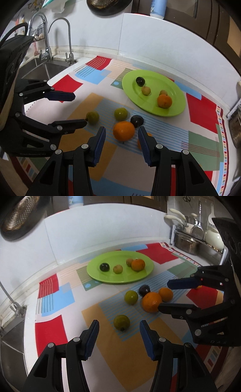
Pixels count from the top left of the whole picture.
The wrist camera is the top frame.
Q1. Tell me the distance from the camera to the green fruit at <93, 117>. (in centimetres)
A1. 17.4 cm.

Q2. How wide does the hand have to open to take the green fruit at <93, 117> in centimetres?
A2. 2.8 cm.

